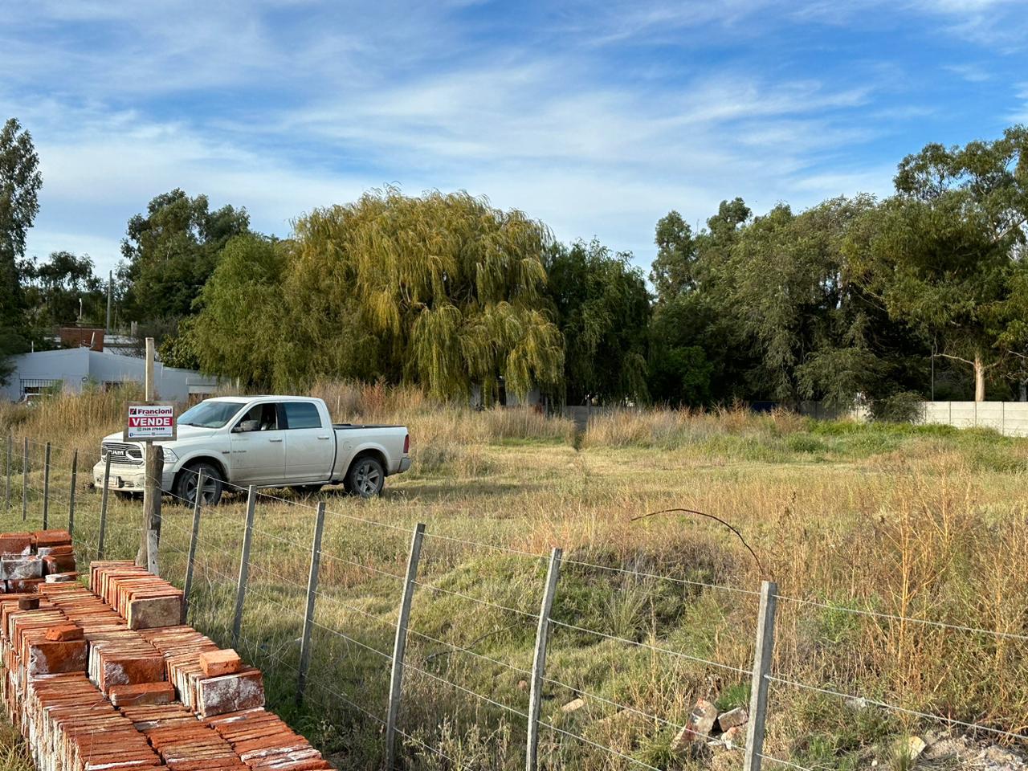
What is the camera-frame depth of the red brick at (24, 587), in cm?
759.0
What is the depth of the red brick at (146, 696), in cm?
490.6
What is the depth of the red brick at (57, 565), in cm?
793.4
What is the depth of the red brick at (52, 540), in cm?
827.3
